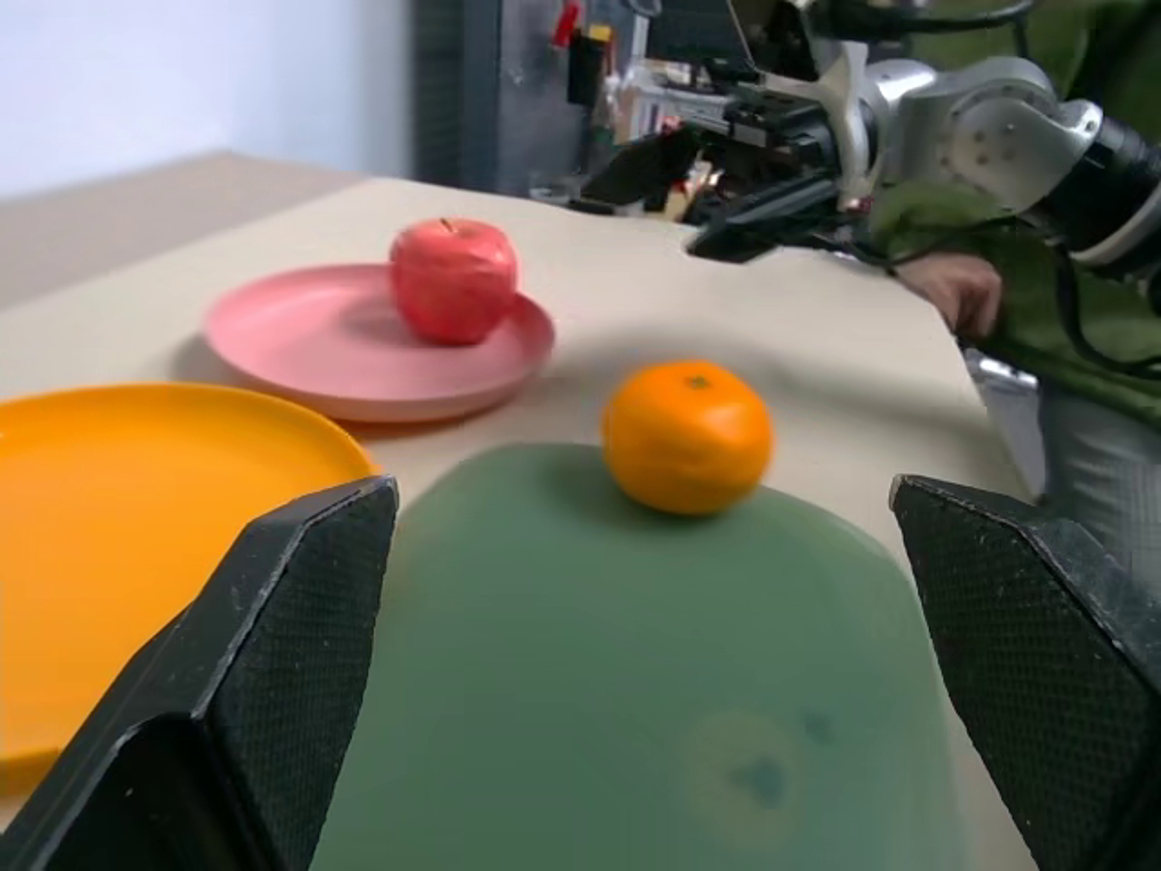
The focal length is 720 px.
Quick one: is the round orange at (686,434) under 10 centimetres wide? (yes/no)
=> yes
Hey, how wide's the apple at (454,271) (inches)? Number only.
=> 3.0
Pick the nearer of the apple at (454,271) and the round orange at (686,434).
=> round orange
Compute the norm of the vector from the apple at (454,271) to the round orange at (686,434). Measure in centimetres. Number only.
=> 19.2
